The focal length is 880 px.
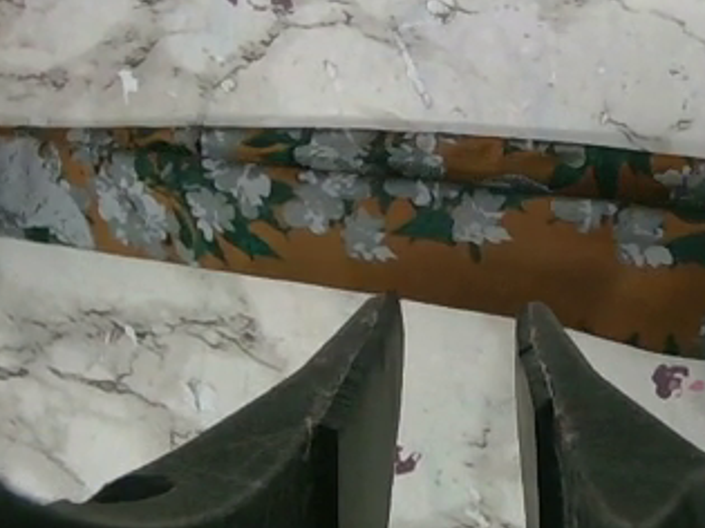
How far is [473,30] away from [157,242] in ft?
0.35

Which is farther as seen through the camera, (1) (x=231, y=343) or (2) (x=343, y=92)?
(1) (x=231, y=343)

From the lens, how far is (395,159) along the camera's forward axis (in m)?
0.21

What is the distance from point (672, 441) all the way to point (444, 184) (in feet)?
0.41

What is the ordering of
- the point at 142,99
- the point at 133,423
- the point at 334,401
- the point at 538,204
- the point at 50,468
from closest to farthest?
the point at 334,401, the point at 538,204, the point at 142,99, the point at 133,423, the point at 50,468

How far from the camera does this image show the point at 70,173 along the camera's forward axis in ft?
0.85

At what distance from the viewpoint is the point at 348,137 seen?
0.22 m

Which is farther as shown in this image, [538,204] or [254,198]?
[254,198]

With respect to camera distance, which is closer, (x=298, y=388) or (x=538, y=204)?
(x=298, y=388)

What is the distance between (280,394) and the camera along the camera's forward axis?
0.11 metres

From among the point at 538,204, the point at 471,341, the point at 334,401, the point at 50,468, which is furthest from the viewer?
the point at 50,468

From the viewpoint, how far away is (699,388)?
0.649 ft

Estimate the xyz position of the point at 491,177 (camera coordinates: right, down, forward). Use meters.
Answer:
(0.032, -0.020, 0.202)

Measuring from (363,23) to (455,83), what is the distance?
29mm

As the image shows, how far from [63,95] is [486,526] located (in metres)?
0.18

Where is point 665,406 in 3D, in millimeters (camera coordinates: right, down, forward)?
(74, 34, 203)

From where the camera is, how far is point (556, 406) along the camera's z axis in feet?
0.32

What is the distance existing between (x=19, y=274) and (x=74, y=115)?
60 millimetres

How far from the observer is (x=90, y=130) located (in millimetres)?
260

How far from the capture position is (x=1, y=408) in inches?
12.72

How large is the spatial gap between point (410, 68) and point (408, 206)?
3.6cm

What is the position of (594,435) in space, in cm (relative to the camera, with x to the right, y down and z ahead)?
(2.4, 1.7, 8.7)

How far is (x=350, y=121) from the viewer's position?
22.9 centimetres
